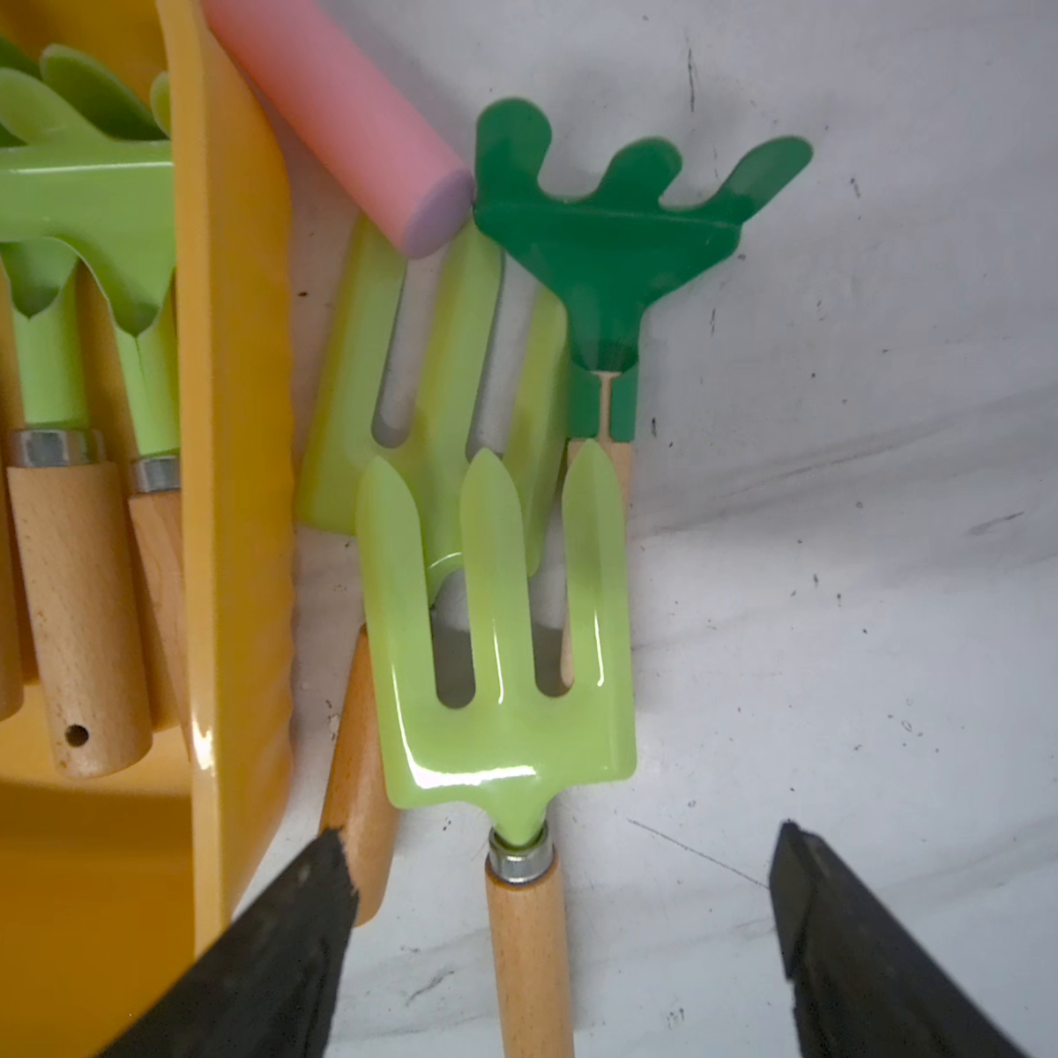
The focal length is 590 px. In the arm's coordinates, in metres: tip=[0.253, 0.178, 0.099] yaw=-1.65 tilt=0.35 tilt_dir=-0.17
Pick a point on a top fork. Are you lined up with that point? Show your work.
Top fork: at (503, 696)
Going straight down, the gripper lands at: (564, 697)
Offset right in the picture ≈ -0.016 m
Offset up in the picture ≈ 0.000 m
Picture right, in the arm's axes = (cos(yaw), sin(yaw)) = (cos(-1.65), sin(-1.65)) = (-0.079, -0.997)
Picture up, in the arm's axes = (-sin(yaw), cos(yaw)) = (0.997, -0.079)
Move = offset right × picture right + offset up × picture up = -0.016 × (-0.079, -0.997) + 0.000 × (0.997, -0.079) = (0.001, 0.016) m
New position = tip + move = (0.253, 0.178) + (0.001, 0.016) = (0.254, 0.194) m
Length of the move = √(0.001² + 0.016²) = 0.016 m
Lined up (within 0.02 m)? 0.016 < 0.02, so yes
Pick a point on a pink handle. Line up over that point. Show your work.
Pink handle: at (339, 120)
Going straight down, the gripper lands at: (564, 697)
Offset right in the picture ≈ -0.053 m
Offset up in the picture ≈ 0.132 m
Picture right, in the arm's axes = (cos(yaw), sin(yaw)) = (cos(-1.65), sin(-1.65)) = (-0.079, -0.997)
Picture up, in the arm's axes = (-sin(yaw), cos(yaw)) = (0.997, -0.079)
Move = offset right × picture right + offset up × picture up = -0.053 × (-0.079, -0.997) + 0.132 × (0.997, -0.079) = (0.136, 0.042) m
New position = tip + move = (0.253, 0.178) + (0.136, 0.042) = (0.389, 0.220) m
Length of the move = √(0.136² + 0.042²) = 0.142 m
Lined up before moving (within 0.02 m)? 0.142 ≥ 0.02, so no
